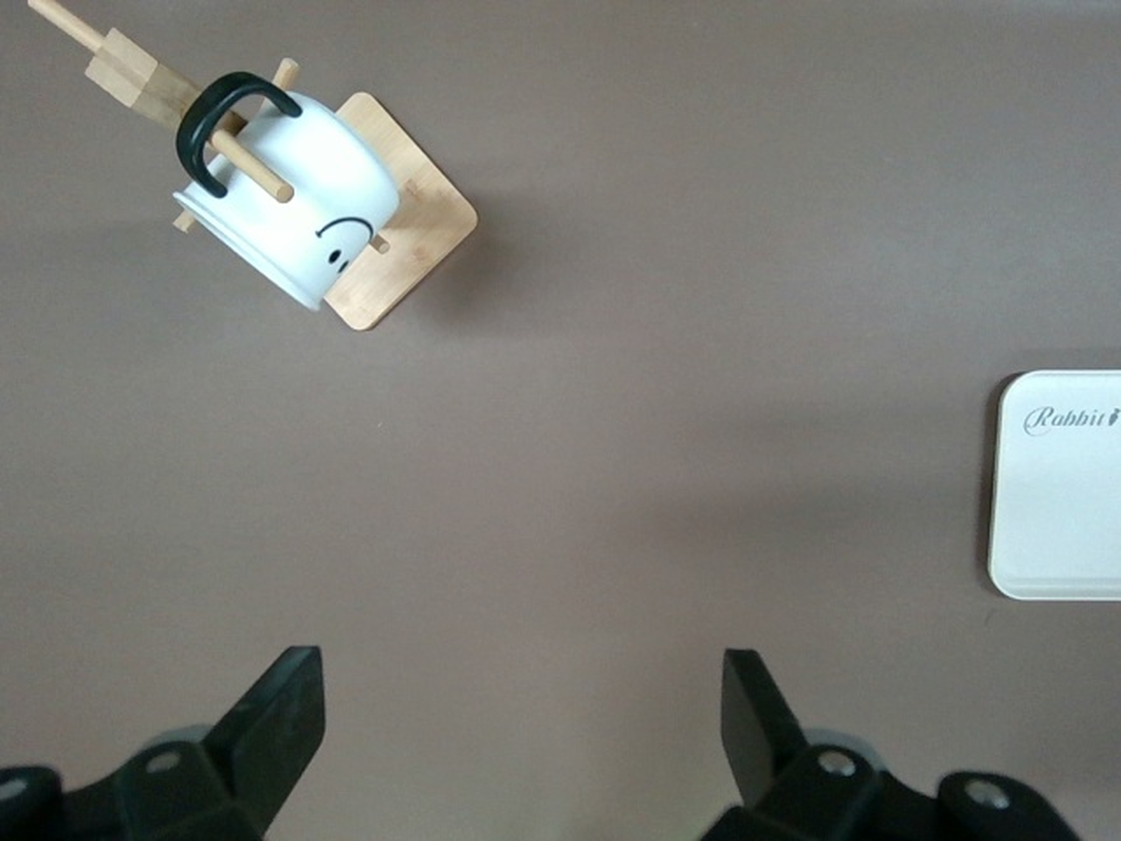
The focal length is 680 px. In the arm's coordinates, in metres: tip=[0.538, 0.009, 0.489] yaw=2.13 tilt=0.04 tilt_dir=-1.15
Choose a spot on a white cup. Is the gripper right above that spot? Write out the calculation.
White cup: pixel (302, 244)
Going straight down, the gripper lands at: (574, 449)
Gap right in the image ≈ -0.134 m
Gap up in the image ≈ 0.145 m
Image right, in the arm's axes = (cos(yaw), sin(yaw)) = (cos(2.13), sin(2.13)) = (-0.531, 0.848)
Image up, in the arm's axes = (-sin(yaw), cos(yaw)) = (-0.848, -0.531)
Move = gap right × image right + gap up × image up = -0.134 × (-0.531, 0.848) + 0.145 × (-0.848, -0.531) = (-0.052, -0.191) m
New position = tip + move = (0.538, 0.009) + (-0.052, -0.191) = (0.486, -0.182) m
Distance to move = √((-0.052)² + (-0.191)²) = 0.198 m
Lined up (within 0.02 m)? 0.198 ≥ 0.02, so no
